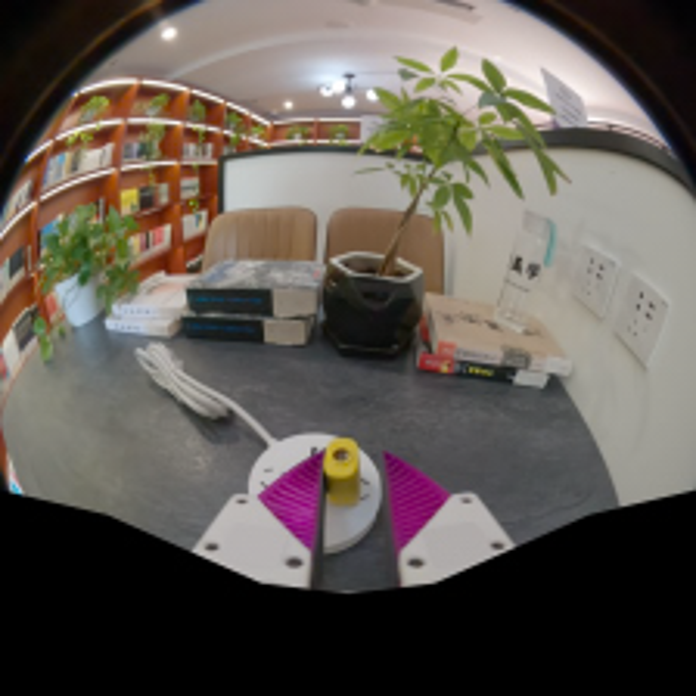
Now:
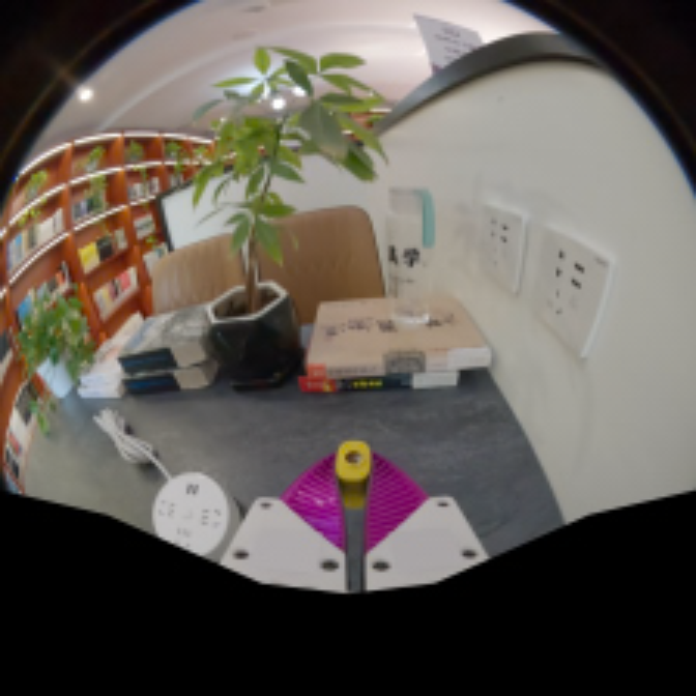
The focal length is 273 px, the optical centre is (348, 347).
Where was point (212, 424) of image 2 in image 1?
[316, 384]
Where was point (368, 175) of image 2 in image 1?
[520, 193]
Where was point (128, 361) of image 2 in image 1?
[202, 296]
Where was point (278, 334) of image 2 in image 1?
[413, 304]
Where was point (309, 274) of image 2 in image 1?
hidden
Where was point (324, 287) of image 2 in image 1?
hidden
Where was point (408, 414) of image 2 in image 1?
[514, 404]
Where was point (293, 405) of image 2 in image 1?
[410, 379]
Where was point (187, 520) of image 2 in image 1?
hidden
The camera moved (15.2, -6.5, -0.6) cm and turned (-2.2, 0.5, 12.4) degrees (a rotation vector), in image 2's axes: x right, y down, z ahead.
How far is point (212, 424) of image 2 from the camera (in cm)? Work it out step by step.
Same point in image 1: (316, 384)
Lens distortion: too large to triangulate
Estimated depth ≈ 32.7 cm
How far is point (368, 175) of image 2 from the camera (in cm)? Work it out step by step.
Same point in image 1: (520, 193)
Lens distortion: too large to triangulate
Estimated depth ≈ 25.8 cm
